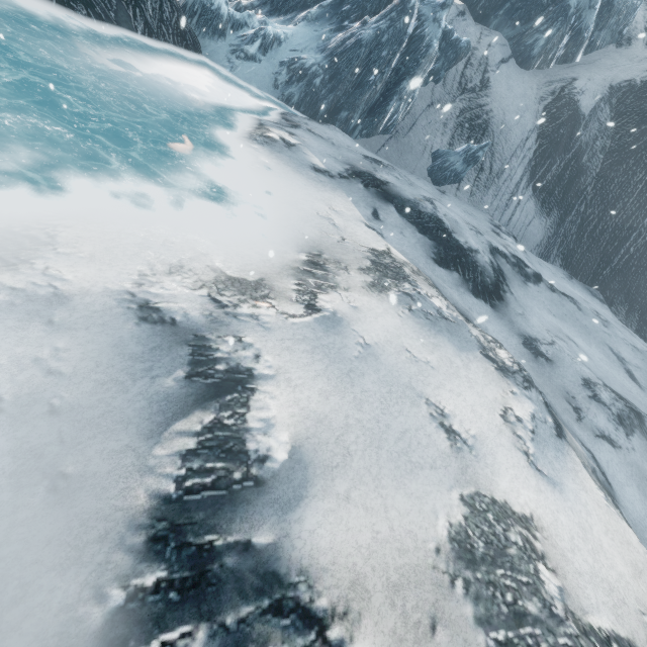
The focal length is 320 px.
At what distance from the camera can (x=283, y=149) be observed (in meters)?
6.97

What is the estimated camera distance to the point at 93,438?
1.85 metres

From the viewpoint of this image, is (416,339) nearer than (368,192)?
Yes

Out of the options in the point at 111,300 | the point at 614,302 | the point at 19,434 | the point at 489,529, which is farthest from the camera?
the point at 614,302

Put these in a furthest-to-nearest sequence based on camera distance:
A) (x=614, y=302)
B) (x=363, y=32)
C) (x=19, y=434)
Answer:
(x=614, y=302) > (x=363, y=32) > (x=19, y=434)

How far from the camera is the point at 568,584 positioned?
7.02 feet

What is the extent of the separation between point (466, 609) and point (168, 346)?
2.49 meters

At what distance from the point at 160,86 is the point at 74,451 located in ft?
26.3

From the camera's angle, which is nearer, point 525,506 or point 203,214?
point 525,506

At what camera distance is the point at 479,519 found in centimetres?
230

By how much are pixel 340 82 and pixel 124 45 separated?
6766 mm

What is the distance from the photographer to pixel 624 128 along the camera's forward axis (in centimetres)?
1413

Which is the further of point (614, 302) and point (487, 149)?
point (614, 302)

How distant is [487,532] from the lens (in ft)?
7.32

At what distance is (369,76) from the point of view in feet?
37.7

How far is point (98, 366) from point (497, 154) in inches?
621

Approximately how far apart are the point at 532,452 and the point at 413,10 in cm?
1501

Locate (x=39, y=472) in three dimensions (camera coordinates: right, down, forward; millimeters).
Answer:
(-1455, 765, 1660)

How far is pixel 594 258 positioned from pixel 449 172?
7859mm

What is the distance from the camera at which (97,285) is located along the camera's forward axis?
249cm

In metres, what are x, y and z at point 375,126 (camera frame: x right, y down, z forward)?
(1.97, -7.42, 12.21)

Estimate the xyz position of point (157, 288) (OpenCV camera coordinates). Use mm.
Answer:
(-1408, -295, 2738)

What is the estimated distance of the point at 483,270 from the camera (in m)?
7.22
